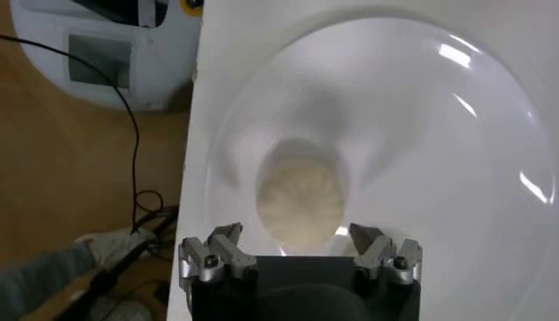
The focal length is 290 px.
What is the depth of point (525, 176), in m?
0.269
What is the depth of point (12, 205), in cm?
100.5
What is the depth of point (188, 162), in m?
0.279
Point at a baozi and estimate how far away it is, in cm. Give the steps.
Location: (300, 196)
Edge pixels: (300, 158), (300, 248)
Span in pixels = 248 - 158 = 90 px
Actual span ≈ 8.9 cm
Distance = focal length * actual span / span in pixels = 290 * 8.9 / 90 = 28.7 cm
